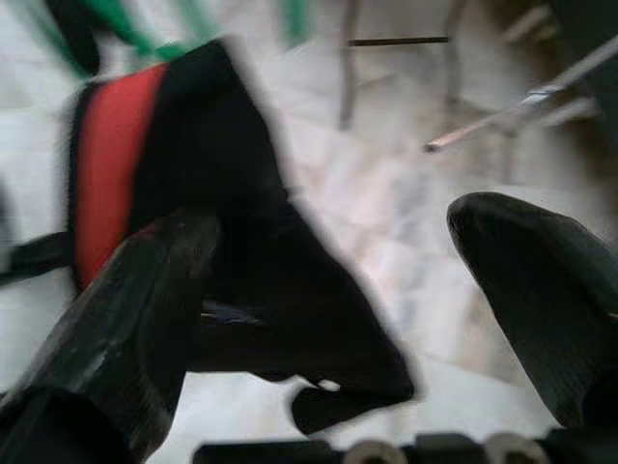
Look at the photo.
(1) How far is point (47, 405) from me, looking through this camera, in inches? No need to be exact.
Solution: 2 inches
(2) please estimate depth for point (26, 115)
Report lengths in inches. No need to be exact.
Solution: 34 inches
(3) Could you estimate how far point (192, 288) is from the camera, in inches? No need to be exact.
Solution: 3 inches
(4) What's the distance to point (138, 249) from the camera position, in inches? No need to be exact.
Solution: 3 inches
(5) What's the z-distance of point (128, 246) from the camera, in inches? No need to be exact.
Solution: 3 inches
